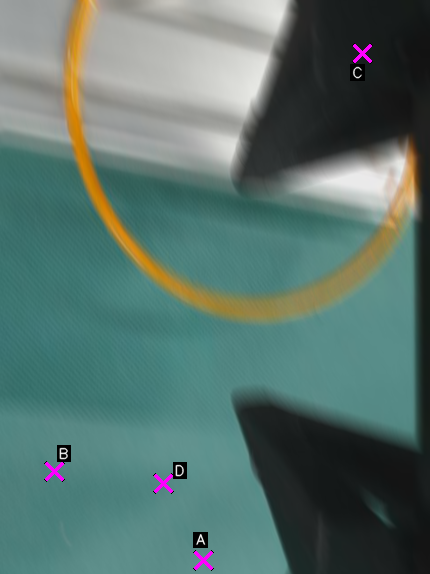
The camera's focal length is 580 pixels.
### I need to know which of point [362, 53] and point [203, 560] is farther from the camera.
point [203, 560]

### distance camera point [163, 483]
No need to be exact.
0.22 metres

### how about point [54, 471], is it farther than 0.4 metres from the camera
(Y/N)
N

